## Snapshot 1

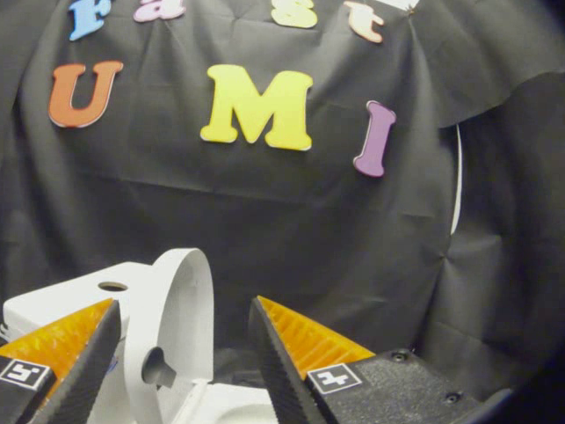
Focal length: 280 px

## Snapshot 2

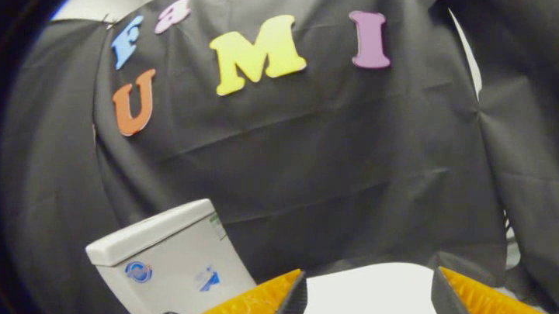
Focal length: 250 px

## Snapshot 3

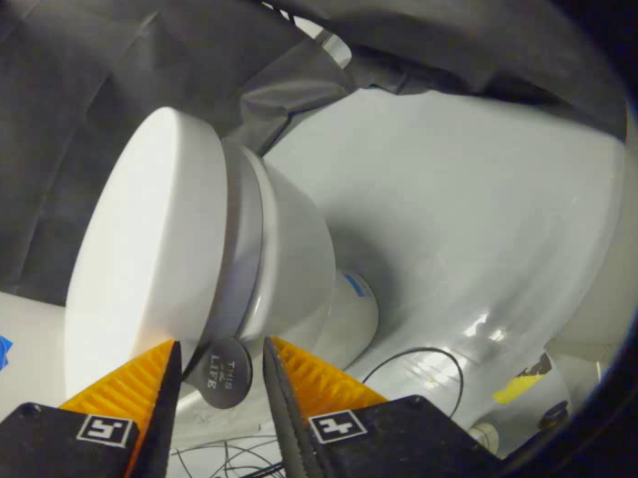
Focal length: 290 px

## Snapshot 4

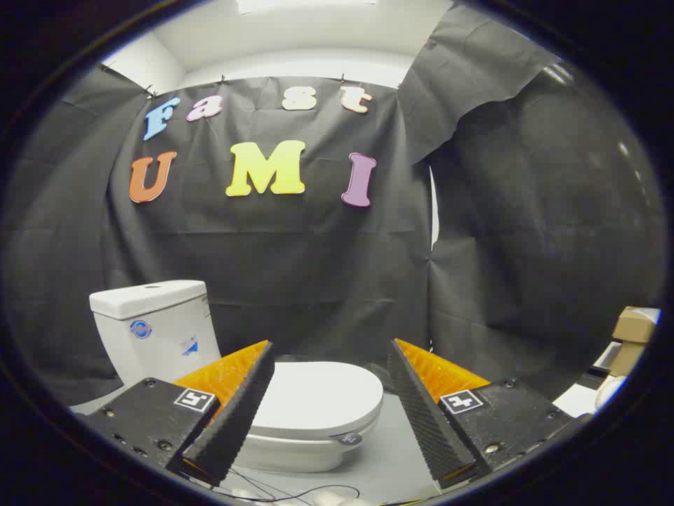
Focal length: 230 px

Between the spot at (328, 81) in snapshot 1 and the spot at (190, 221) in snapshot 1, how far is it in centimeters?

The distance is about 83.9 cm.

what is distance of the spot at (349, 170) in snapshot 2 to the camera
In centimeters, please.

It's about 105.0 cm away.

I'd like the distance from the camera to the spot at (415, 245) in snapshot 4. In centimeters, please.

115.3 cm or so.

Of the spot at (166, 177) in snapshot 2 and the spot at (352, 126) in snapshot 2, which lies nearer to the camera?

The spot at (352, 126) in snapshot 2 is closest.

